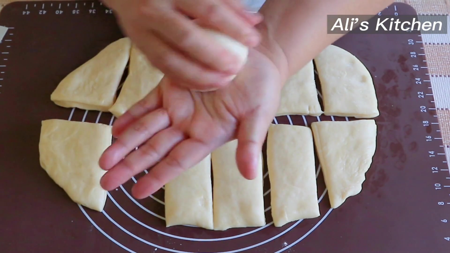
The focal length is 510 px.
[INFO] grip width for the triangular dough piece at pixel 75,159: 0.070 metres.
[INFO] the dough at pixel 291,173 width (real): 0.046 metres.
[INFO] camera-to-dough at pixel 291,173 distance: 0.509 metres.
